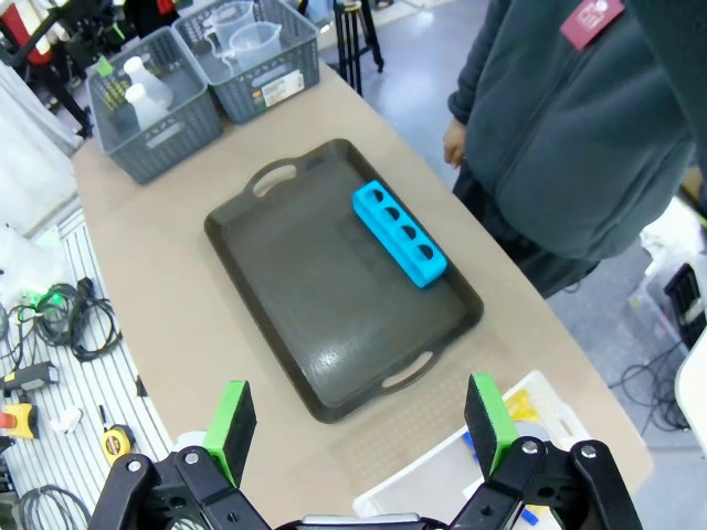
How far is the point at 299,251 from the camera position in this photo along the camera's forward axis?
0.624m

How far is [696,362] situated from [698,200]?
158.4 cm

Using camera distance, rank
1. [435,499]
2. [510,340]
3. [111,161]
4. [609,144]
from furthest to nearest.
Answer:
[111,161]
[510,340]
[435,499]
[609,144]

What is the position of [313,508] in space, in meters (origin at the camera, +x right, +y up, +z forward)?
(-0.058, -0.332, 0.493)

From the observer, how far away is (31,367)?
67.8cm

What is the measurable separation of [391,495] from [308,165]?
540 millimetres

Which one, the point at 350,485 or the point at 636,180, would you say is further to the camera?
the point at 350,485

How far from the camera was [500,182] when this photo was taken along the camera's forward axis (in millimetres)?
595

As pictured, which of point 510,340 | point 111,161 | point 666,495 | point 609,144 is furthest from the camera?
point 666,495

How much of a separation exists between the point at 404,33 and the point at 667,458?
2578mm

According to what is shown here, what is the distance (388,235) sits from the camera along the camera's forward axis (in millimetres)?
579

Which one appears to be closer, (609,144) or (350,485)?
(609,144)

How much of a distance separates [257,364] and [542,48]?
1.938ft

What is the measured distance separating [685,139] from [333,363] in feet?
1.767

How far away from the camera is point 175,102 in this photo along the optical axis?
0.769 metres

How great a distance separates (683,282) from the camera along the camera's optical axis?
1.189m

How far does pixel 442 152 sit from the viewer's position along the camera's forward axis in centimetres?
173.7

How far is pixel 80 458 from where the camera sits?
646mm

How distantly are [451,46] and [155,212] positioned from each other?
2.001 m

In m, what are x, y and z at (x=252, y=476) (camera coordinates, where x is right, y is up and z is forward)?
(-0.147, -0.295, 0.514)

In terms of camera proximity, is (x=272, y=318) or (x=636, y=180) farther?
(x=272, y=318)

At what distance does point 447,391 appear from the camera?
54.0cm

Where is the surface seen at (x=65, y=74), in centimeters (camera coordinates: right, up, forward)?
(-193.2, 131.8, 194.7)
